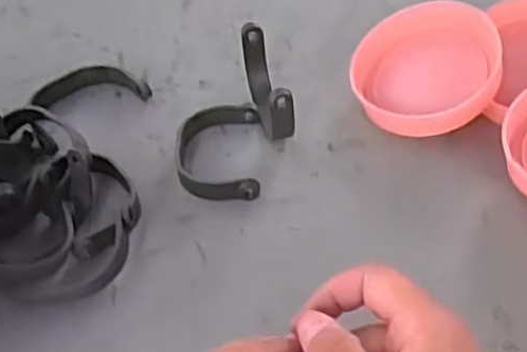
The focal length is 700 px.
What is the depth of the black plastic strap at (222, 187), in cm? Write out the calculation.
Edges: (218, 106), (218, 200)
Actual size ≈ 5.9 cm
Size in the image = 200 − 106 = 94 px
Depth = focal length × actual size / size in the image = 700 × 5.9 / 94 = 43.9 cm
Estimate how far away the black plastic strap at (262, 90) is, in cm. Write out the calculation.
Edges: (246, 23), (287, 138)
Actual size ≈ 7.7 cm
Size in the image = √((287 − 246)² + (138 − 23)²) = 122 px
Depth = focal length × actual size / size in the image = 700 × 7.7 / 122 = 44.2 cm
